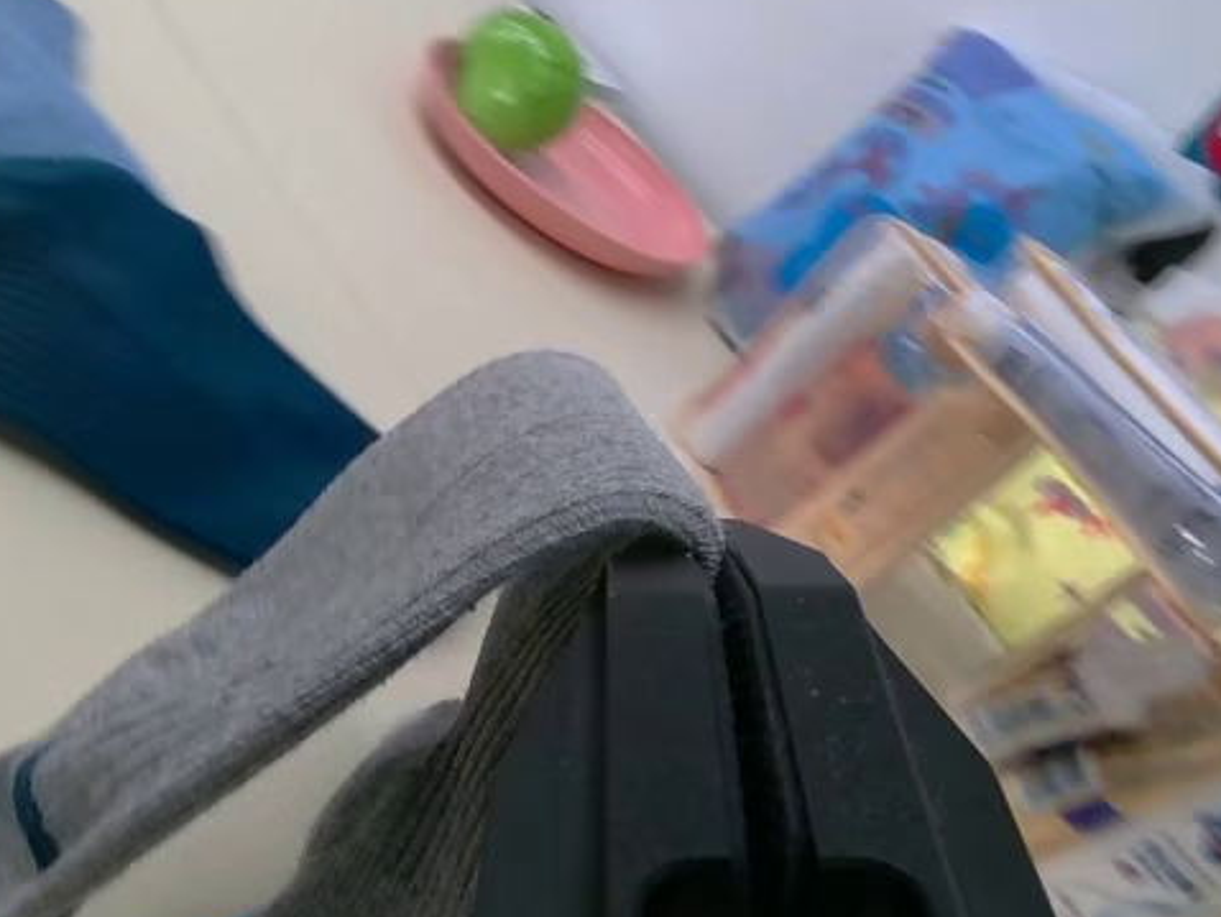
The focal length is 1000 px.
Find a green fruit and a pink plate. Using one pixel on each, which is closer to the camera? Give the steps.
Green fruit: at (522, 85), depth ~ 52.2 cm
Pink plate: at (596, 192), depth ~ 60.9 cm
Compare the depths: 52.2 < 60.9
Closer to the camera: green fruit
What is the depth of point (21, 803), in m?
0.127
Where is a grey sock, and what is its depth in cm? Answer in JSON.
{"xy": [527, 473], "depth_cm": 9.3}
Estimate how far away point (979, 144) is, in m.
0.566
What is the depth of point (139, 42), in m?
0.404
